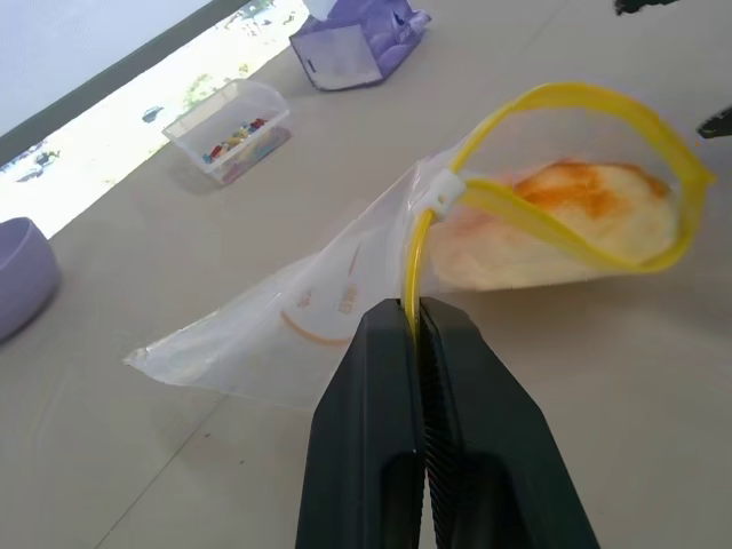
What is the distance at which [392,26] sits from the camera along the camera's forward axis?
0.389 m

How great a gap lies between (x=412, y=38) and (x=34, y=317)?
41.0 centimetres

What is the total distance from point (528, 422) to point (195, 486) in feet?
0.620

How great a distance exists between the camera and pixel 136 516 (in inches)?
8.11

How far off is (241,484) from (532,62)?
33.2 cm

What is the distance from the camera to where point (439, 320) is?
0.268 feet

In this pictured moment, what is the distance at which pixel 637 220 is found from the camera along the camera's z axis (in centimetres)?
17.2

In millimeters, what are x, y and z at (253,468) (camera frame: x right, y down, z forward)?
(-50, 83, 198)

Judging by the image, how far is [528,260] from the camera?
0.550 feet

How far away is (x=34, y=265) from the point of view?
1.159ft

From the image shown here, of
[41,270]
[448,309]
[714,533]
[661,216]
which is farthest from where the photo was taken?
[41,270]

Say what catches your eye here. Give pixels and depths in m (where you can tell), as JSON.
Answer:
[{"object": "orange snack", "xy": [572, 219], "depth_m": 0.173}, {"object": "clear plastic bag", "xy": [310, 310]}]

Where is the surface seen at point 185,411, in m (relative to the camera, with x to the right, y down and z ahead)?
(-0.094, 0.069, 0.235)

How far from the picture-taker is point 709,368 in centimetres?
15.4

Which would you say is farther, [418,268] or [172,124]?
[172,124]

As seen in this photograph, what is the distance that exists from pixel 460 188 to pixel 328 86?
1.256 feet

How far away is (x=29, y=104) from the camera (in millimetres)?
602

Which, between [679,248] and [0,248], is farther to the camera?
[0,248]
